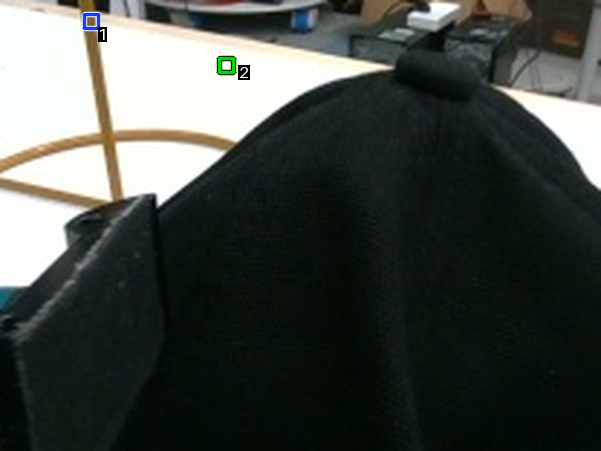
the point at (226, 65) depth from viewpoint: 47.0 centimetres
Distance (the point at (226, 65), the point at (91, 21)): 23.1 centimetres
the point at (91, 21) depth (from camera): 24.4 centimetres
